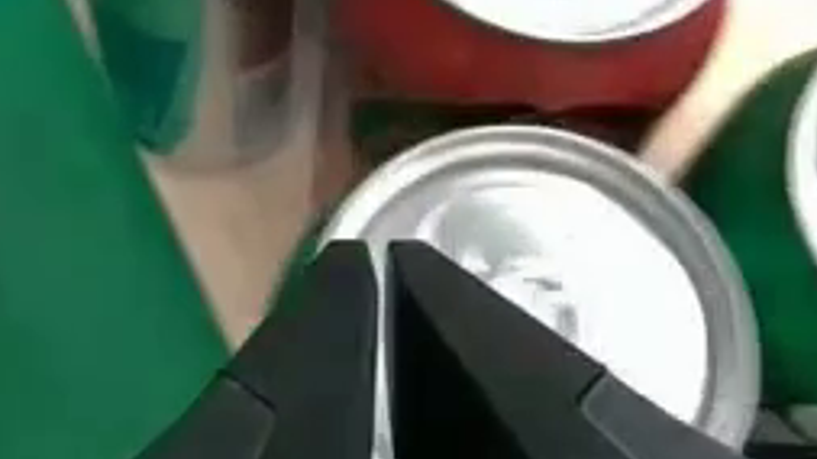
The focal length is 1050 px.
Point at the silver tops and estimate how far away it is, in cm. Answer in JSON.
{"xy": [566, 282], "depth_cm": 12.7}
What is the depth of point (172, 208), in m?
0.266
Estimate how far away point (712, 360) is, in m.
0.125
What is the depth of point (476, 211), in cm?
13.0
